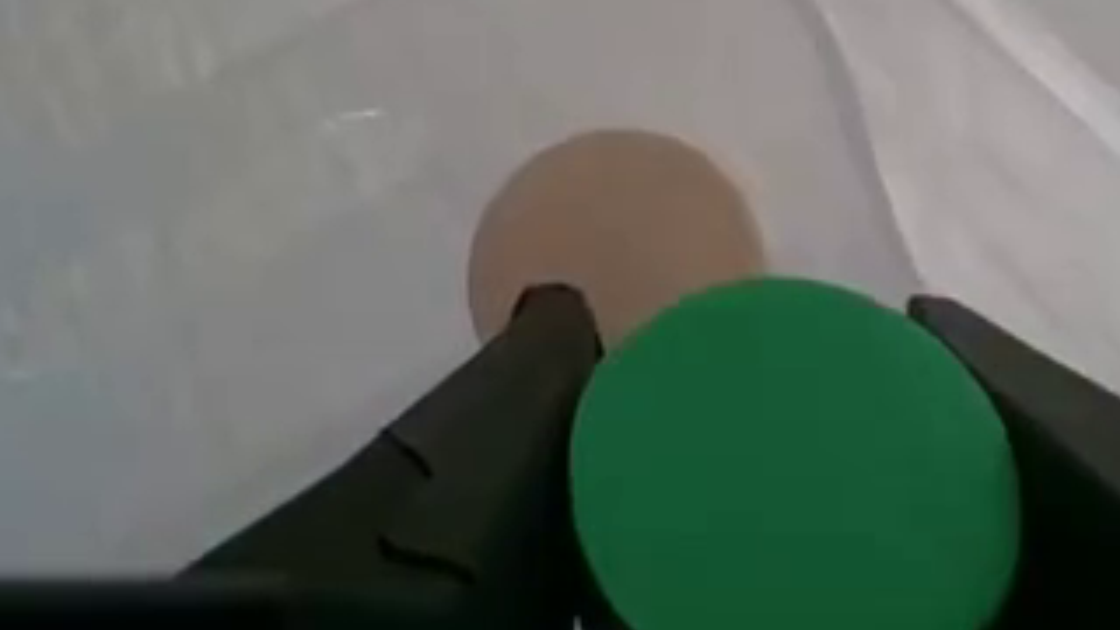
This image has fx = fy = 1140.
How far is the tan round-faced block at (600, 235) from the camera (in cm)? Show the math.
Actual size ~ 4.3 cm
Edge pixels: (470, 298), (726, 176)
Size in the image = sqrt((726 - 470)**2 + (298 - 176)**2) = 284 px
Distance from the camera = focal length * actual size / size in the image = 1140 * 4.3 / 284 = 17.3 cm
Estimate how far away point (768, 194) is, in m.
0.172
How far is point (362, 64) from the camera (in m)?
0.191
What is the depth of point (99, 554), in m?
0.169
